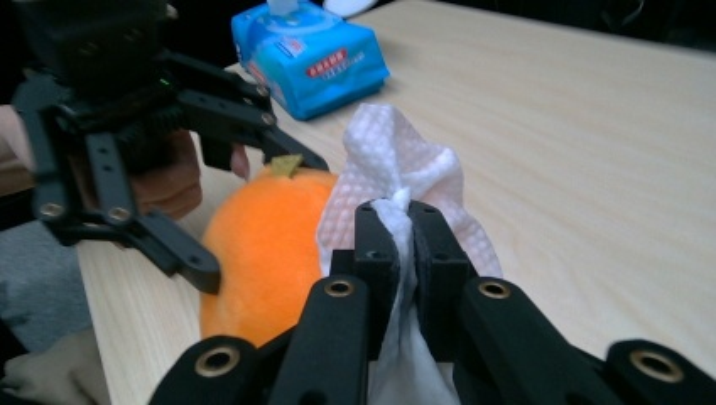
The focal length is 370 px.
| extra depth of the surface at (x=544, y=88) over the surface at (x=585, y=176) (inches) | 4 |
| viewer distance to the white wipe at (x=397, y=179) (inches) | 5 |
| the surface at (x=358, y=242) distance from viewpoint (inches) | 3 |
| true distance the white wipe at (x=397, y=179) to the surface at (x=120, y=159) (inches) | 5 |
